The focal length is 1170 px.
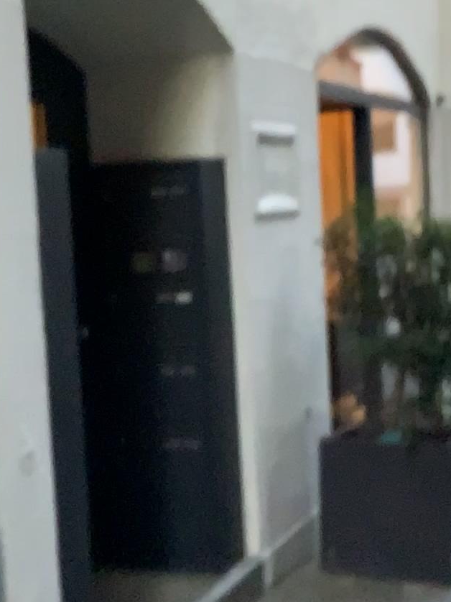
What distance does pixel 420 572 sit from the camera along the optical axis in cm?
503

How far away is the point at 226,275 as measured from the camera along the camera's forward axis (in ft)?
15.8

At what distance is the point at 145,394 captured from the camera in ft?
15.5

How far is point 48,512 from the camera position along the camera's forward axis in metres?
3.43

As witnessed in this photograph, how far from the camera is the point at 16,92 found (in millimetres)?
3188

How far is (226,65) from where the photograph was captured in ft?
15.6

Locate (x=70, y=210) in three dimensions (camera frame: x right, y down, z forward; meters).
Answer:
(-0.65, -0.37, 4.82)

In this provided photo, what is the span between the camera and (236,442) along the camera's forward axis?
4.86m

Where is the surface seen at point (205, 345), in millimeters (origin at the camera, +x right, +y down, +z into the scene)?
(-85, 182, 4772)

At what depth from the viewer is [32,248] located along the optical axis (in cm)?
329

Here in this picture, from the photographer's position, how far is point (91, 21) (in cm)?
449
